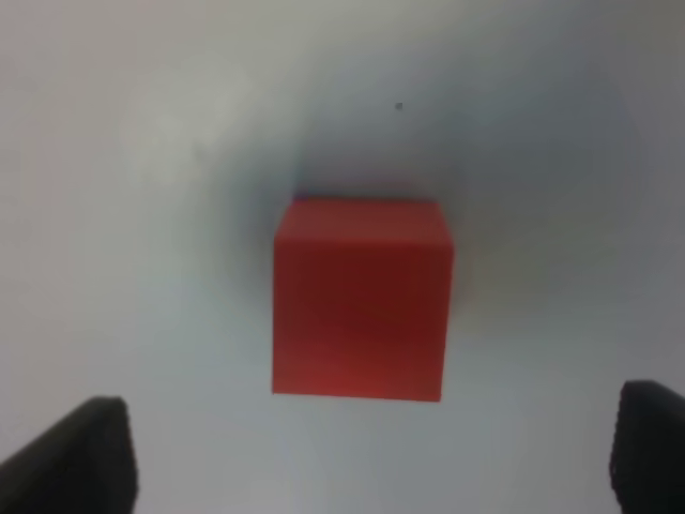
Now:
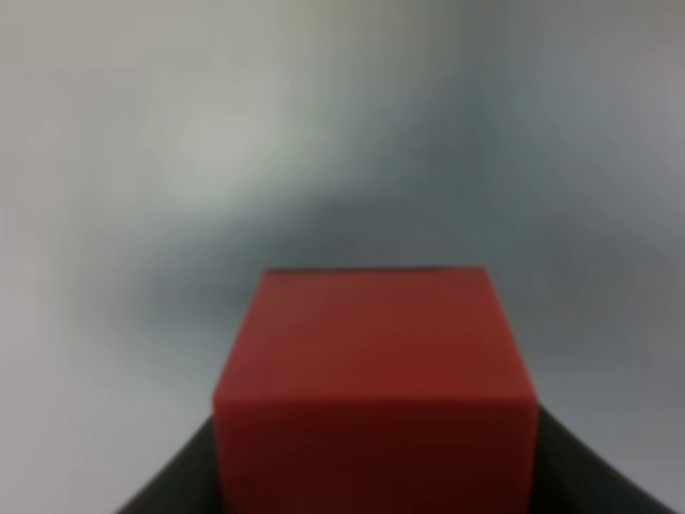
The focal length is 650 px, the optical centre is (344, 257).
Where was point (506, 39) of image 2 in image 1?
out of view
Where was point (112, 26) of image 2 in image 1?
out of view
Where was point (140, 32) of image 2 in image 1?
out of view
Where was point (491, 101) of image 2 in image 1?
out of view
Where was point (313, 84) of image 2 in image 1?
out of view
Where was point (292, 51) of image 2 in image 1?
out of view
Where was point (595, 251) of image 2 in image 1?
out of view
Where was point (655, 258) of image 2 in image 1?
out of view
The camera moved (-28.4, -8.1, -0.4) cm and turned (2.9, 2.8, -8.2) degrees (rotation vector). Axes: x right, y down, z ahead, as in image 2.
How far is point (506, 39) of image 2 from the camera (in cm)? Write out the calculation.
In image 1: out of view, so can't triangulate
Depth by eye ≈ 13.7 cm
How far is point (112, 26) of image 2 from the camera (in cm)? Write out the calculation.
In image 1: out of view, so can't triangulate
Depth by eye ≈ 13.8 cm
